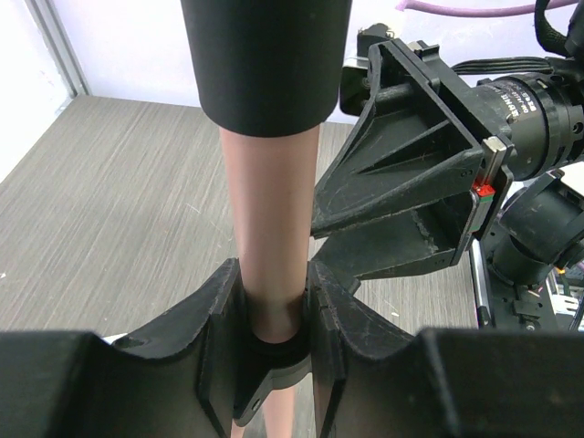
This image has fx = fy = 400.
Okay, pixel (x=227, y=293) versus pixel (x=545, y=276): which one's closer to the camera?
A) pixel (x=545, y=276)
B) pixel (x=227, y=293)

B

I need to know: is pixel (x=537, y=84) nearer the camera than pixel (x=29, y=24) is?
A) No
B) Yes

B

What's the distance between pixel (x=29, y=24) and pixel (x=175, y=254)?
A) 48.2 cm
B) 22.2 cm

A

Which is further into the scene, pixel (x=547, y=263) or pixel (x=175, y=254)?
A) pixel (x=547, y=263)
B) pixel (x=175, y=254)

B

